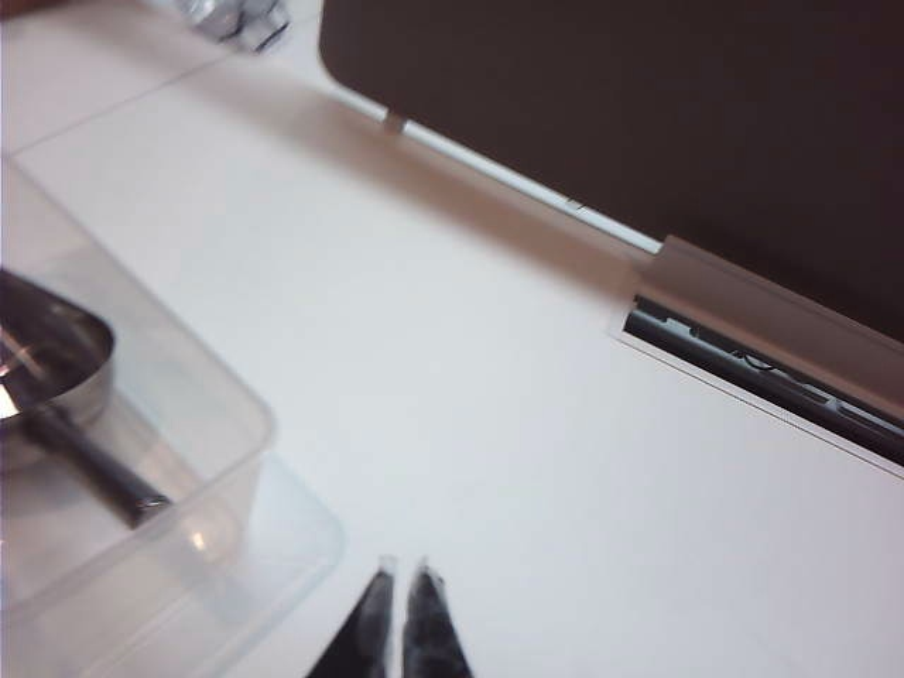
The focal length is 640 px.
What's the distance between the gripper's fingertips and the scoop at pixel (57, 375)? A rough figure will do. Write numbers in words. three hundred thirty-nine millimetres
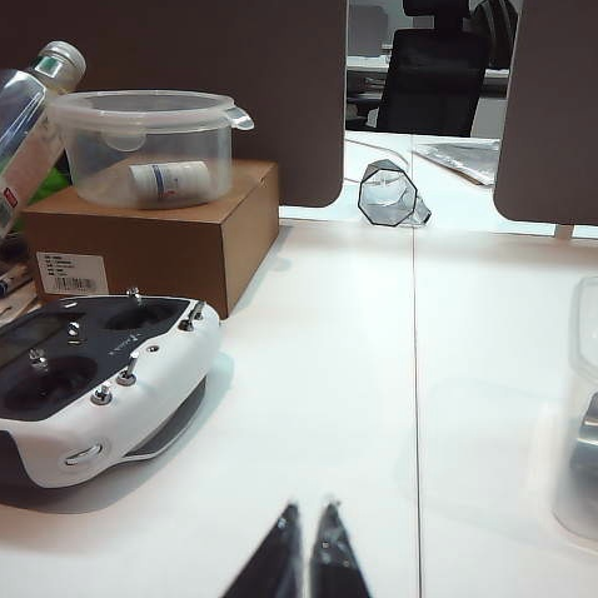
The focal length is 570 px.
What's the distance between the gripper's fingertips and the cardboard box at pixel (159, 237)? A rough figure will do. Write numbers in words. four hundred twenty millimetres
